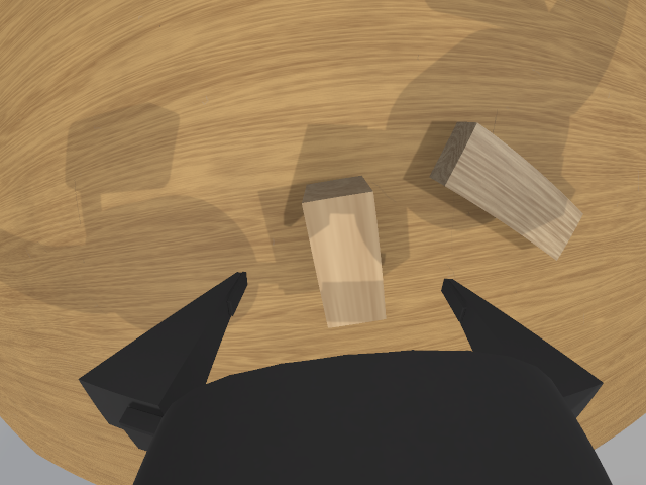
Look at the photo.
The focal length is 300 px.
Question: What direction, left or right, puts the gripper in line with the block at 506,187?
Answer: right

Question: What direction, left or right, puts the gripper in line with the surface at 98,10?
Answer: left

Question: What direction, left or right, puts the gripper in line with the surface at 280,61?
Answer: left

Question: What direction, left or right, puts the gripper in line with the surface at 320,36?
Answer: left

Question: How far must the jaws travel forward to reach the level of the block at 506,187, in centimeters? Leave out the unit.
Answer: 1.4

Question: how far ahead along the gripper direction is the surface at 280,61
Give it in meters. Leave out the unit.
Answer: 0.033

